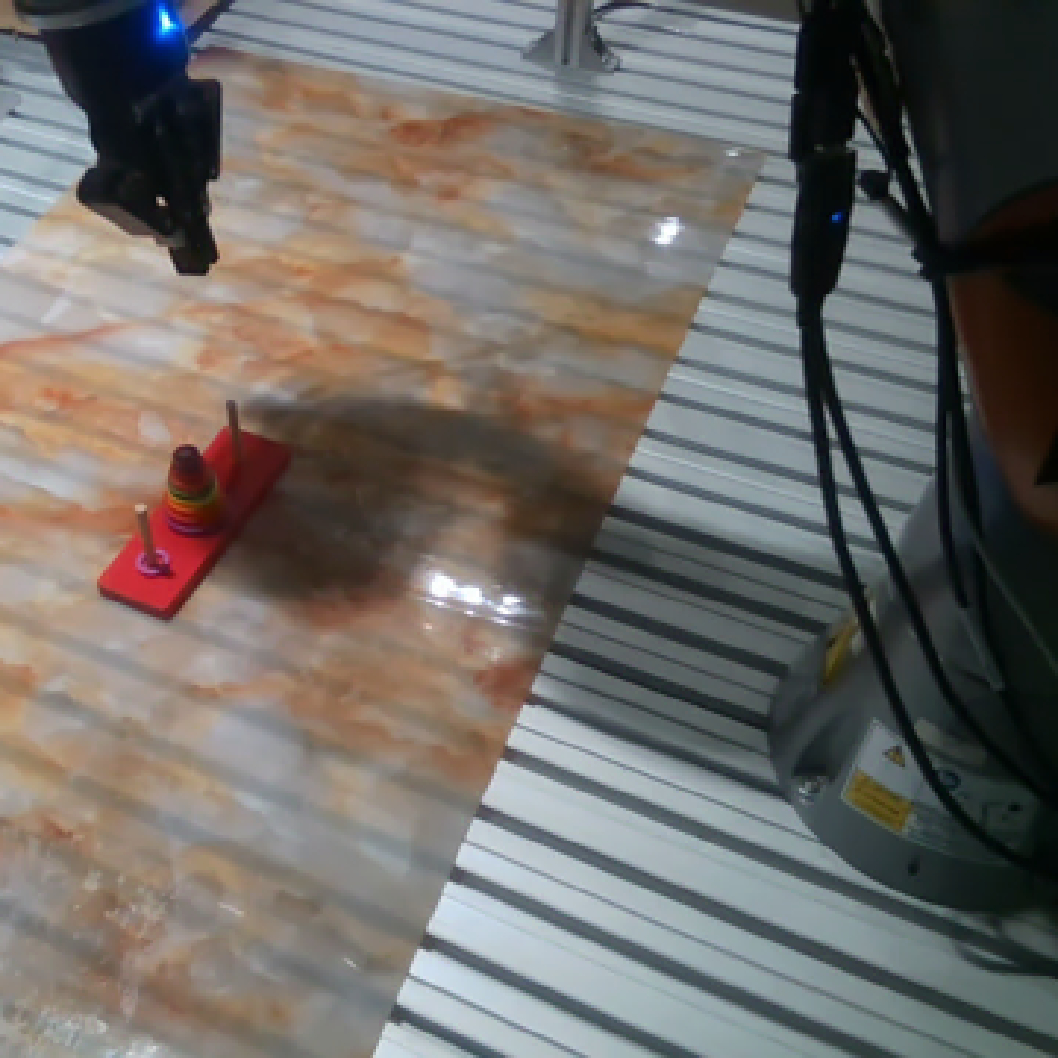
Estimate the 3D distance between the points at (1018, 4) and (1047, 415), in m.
0.15
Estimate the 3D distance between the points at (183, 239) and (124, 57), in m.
0.13
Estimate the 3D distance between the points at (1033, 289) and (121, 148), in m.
0.47
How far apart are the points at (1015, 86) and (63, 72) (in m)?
0.48
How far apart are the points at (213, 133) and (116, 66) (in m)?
0.11
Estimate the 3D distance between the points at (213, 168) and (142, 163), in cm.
6.8
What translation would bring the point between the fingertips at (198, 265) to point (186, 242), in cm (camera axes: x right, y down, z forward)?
-0.3, -0.9, -2.9
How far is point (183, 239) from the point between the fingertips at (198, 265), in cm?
3.2
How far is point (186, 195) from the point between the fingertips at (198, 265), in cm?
4.6
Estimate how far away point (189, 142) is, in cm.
79.0
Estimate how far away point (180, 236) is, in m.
0.81
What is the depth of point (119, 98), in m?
0.73
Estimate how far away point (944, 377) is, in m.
0.55
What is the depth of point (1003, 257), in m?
0.50
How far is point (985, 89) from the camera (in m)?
0.48
